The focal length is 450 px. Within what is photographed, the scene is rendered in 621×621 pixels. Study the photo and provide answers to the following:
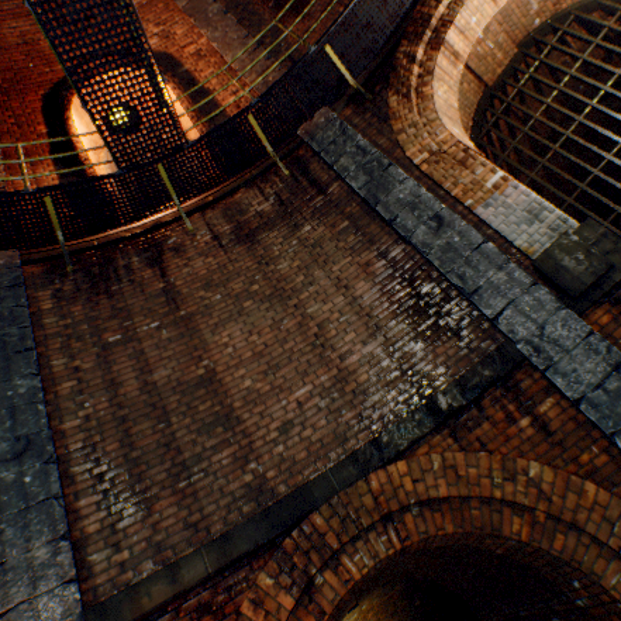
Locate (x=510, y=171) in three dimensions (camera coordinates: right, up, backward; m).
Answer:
(4.88, 3.43, -10.59)

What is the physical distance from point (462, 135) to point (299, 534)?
19.4ft

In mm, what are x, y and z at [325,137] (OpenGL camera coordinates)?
(259, 2884, -7172)

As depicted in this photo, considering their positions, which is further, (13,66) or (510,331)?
(13,66)

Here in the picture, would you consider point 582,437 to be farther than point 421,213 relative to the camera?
No

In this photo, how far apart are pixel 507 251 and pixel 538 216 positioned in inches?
22.6

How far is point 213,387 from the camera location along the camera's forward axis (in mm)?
5679

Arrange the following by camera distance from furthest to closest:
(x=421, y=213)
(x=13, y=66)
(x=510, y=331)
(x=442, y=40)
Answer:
1. (x=13, y=66)
2. (x=442, y=40)
3. (x=421, y=213)
4. (x=510, y=331)

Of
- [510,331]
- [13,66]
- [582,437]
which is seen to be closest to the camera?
[582,437]

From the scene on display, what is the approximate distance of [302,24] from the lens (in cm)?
822

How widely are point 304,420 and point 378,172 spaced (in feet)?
11.9

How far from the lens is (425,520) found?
464 cm

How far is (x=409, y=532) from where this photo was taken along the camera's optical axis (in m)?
4.61

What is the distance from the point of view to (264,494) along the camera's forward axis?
4.93 meters

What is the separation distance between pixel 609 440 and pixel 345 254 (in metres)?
3.68

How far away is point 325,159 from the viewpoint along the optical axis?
700 cm

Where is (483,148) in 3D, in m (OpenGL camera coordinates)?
(3.80, 3.58, -9.48)

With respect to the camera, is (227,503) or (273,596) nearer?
(273,596)

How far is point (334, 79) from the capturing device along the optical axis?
717 cm

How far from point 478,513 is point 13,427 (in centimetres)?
481

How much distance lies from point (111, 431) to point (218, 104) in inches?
249

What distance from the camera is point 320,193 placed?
23.1ft

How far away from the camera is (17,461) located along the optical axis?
15.5ft
